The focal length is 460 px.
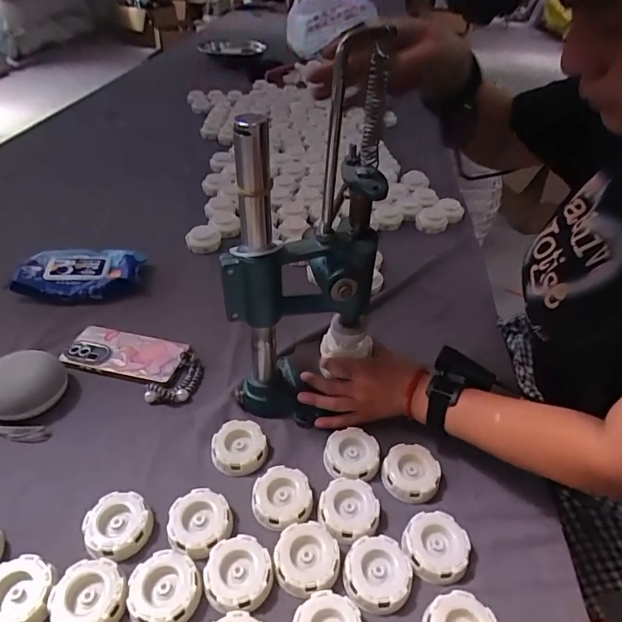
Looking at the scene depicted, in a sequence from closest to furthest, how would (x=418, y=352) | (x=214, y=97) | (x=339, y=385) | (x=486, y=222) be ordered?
(x=339, y=385)
(x=418, y=352)
(x=214, y=97)
(x=486, y=222)

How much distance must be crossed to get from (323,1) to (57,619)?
1.994m

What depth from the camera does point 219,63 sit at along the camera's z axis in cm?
160.7

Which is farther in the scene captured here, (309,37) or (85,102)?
(309,37)

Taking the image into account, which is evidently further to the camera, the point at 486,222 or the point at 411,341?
the point at 486,222

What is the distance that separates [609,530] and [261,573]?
1.362ft

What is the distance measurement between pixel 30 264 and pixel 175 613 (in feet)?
1.949

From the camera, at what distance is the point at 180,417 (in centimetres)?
59.7

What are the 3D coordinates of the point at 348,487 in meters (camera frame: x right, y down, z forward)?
(0.040, 0.190, 0.499)

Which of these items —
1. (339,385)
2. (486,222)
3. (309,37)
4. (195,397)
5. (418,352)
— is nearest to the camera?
(339,385)

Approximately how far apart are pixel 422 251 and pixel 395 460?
0.473 metres

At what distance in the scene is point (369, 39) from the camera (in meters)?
0.399

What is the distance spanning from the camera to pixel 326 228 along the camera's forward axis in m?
0.468

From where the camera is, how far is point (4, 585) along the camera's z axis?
41.8 centimetres

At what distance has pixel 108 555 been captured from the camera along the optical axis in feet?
1.470

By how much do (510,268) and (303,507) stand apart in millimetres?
1770

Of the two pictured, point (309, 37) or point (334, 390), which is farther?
point (309, 37)

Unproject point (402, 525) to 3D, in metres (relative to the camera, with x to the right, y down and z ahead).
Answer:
(0.096, 0.223, 0.483)

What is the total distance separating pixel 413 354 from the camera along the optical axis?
0.699m

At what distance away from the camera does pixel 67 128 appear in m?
1.100

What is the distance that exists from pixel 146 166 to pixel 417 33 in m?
0.911

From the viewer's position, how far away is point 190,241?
0.851 metres

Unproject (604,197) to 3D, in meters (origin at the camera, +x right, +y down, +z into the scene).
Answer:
(0.289, -0.112, 0.457)
